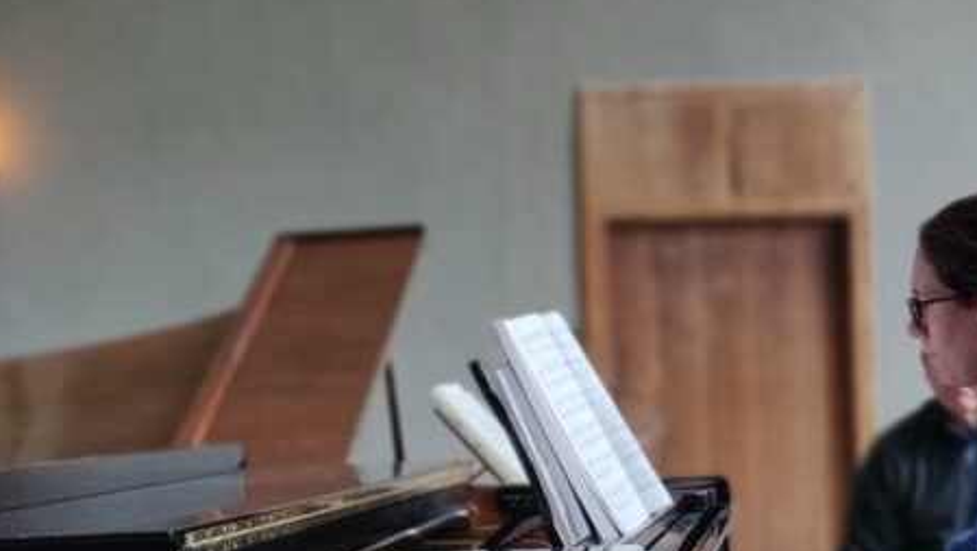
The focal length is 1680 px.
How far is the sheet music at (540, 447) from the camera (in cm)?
187.5
